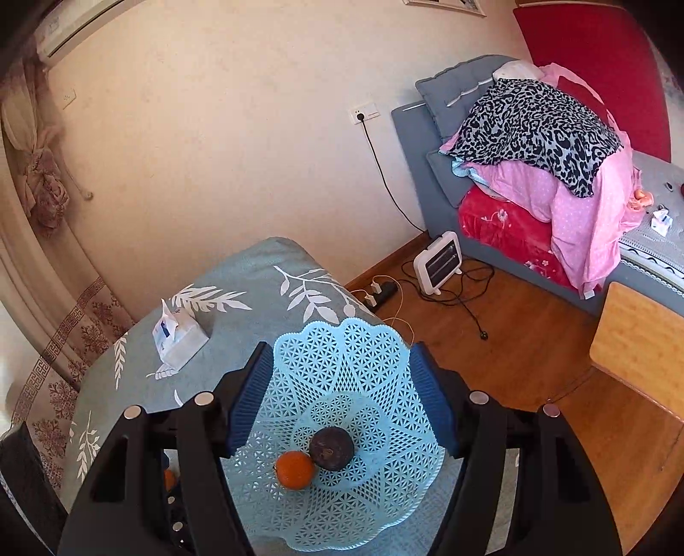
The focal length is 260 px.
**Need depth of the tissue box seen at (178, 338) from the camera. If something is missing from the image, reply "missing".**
37.5 cm

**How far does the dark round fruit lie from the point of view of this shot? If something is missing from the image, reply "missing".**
18.7 cm

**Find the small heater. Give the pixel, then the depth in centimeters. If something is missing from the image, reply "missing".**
(438, 261), 123.7 cm

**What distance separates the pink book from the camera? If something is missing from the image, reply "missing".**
missing

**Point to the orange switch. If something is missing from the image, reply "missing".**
missing

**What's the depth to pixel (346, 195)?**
131.0 cm

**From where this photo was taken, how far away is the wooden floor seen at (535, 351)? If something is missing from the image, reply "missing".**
82.0 cm

